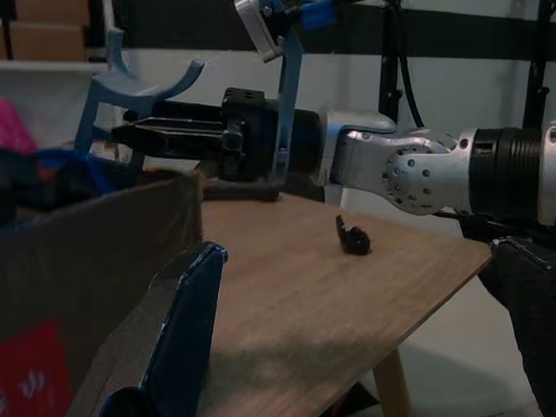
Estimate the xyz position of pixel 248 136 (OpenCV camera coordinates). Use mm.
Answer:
(-19, -49, 312)

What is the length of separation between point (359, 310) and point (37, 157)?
1.142 feet

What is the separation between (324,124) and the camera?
1.073 feet

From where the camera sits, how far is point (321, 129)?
0.328 m

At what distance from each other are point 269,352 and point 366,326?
0.108m

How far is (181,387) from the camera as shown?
3.10 inches

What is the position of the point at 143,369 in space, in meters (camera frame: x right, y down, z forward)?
(-0.019, 0.023, 0.069)

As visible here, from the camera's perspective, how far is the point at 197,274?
89mm

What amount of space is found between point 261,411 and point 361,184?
186mm

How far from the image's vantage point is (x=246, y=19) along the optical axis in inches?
10.52

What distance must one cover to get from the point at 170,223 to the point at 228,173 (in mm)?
53

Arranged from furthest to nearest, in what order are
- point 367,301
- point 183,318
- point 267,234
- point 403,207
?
point 267,234
point 367,301
point 403,207
point 183,318

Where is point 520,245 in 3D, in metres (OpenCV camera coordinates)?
(0.051, 0.008, 0.092)

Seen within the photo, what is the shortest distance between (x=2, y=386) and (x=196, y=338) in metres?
0.210

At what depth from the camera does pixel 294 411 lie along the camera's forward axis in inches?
13.83

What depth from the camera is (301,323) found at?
46.9cm

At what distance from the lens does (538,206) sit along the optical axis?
0.270 metres

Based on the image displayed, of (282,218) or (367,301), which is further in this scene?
(282,218)

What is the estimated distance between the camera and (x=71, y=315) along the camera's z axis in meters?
0.267

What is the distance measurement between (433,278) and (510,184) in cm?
32.3

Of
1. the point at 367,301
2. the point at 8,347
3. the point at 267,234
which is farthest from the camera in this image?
the point at 267,234

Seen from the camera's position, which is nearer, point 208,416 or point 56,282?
point 56,282

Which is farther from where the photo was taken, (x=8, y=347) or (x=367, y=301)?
(x=367, y=301)
